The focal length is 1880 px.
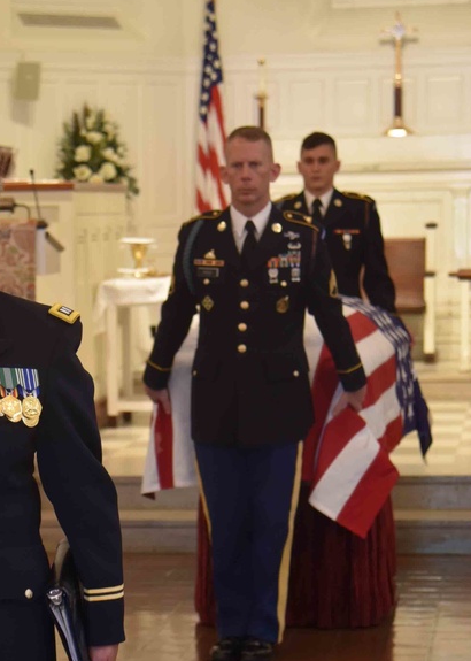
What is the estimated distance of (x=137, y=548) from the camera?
8319mm

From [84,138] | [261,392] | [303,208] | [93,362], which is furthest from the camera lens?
[84,138]

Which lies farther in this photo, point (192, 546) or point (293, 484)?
point (192, 546)

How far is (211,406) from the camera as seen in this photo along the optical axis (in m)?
5.97

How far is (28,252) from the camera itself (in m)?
9.54

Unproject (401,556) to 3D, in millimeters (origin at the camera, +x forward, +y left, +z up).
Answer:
(8022, -709, -965)

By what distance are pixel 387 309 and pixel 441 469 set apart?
1.68 metres

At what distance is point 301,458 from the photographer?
644 cm

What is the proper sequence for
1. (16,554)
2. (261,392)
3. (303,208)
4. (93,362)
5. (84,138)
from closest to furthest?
1. (16,554)
2. (261,392)
3. (303,208)
4. (93,362)
5. (84,138)

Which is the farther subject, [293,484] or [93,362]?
[93,362]

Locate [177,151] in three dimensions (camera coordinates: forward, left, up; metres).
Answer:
(15.72, 0.48, 1.47)

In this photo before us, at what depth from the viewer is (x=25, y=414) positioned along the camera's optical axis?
2767mm

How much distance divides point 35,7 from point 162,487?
9501mm

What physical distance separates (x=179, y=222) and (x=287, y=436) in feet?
32.6

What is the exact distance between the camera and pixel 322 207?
7291mm

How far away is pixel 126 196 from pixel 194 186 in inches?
53.9

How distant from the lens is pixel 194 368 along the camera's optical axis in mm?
6028

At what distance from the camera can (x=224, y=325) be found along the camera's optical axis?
5.99m

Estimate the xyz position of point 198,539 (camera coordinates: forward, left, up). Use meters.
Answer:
(6.72, 0.13, -0.75)

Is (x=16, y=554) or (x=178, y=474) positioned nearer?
(x=16, y=554)

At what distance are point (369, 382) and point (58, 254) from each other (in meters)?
3.92

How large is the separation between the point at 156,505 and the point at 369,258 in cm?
203

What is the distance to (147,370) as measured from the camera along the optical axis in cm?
627
